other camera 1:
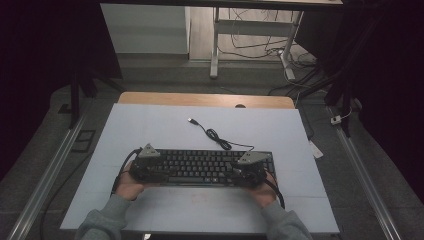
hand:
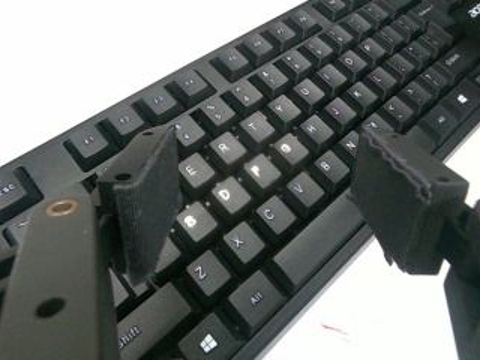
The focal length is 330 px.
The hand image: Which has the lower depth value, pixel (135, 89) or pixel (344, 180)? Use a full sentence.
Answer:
Comparing pixel (135, 89) with pixel (344, 180), the nearer to the camera is pixel (344, 180).
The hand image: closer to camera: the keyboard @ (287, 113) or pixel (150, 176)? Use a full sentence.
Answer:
Out of the keyboard @ (287, 113) and pixel (150, 176), closest to the camera is pixel (150, 176).
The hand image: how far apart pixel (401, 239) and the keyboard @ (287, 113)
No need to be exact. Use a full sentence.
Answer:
Taking depth into account, pixel (401, 239) and the keyboard @ (287, 113) are 96 mm apart.
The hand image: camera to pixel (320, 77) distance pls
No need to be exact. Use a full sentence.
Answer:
Seen from the camera, pixel (320, 77) lies at a depth of 177 mm.
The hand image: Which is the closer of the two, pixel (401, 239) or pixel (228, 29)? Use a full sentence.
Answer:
Of pixel (401, 239) and pixel (228, 29), the shallower in depth is pixel (401, 239).
